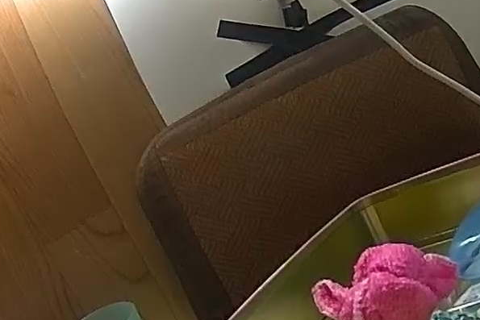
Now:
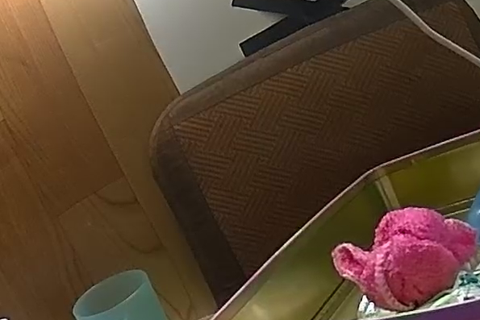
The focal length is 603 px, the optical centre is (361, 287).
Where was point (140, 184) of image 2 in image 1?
[128, 215]
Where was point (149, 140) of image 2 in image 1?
[136, 171]
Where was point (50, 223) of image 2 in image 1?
[40, 254]
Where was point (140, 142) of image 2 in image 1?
[127, 173]
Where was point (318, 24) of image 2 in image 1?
[302, 54]
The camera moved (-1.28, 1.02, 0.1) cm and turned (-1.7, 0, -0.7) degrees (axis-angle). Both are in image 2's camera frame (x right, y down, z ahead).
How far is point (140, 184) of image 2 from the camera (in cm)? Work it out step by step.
In image 1: (128, 215)
Lens distortion: too large to triangulate
Depth by eye ≈ 56.5 cm
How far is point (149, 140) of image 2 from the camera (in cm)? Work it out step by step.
In image 1: (136, 171)
Lens distortion: too large to triangulate
Depth by eye ≈ 55.3 cm
